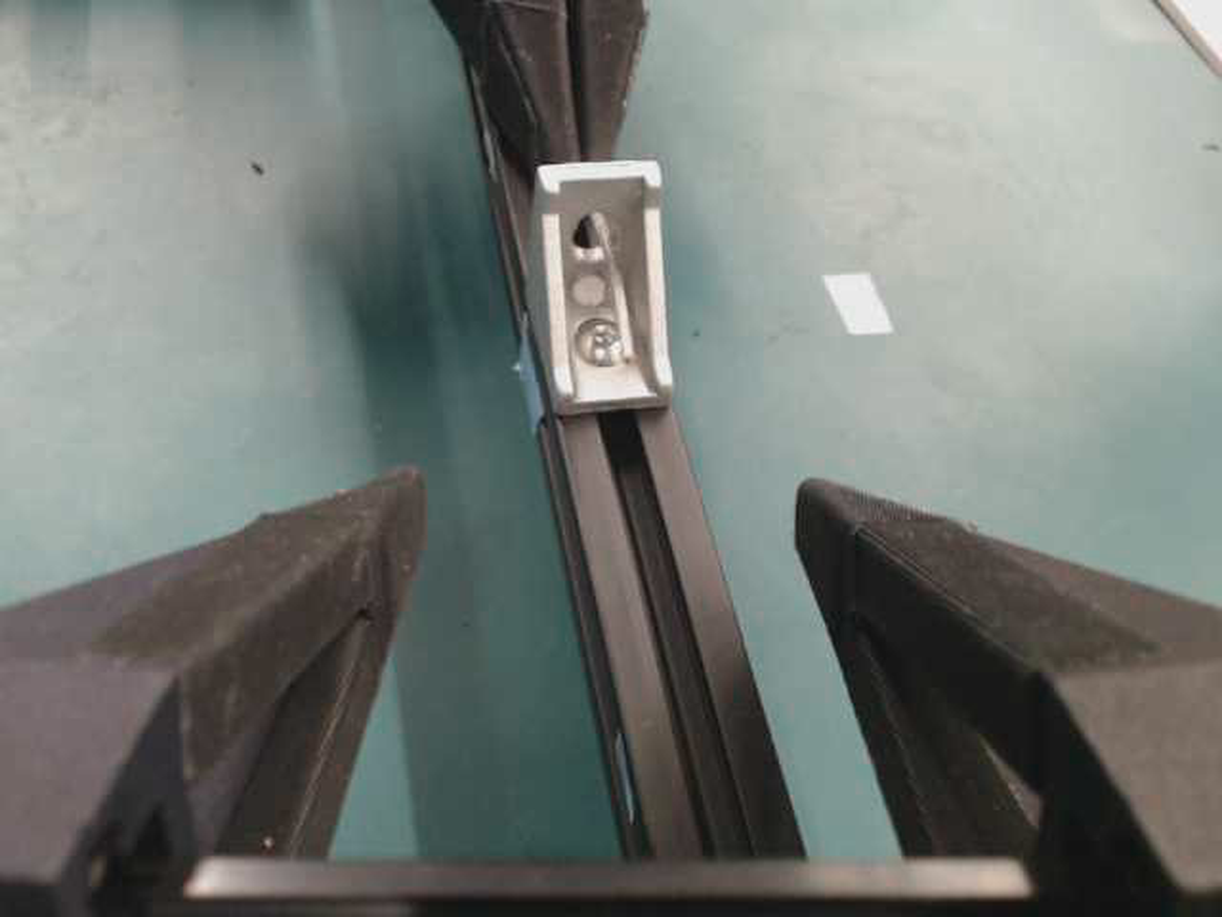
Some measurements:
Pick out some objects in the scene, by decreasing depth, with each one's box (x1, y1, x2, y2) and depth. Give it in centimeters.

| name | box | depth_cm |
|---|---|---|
| silver metal bracket | [527, 162, 672, 415] | 19.5 |
| silver screw | [577, 319, 624, 367] | 19.4 |

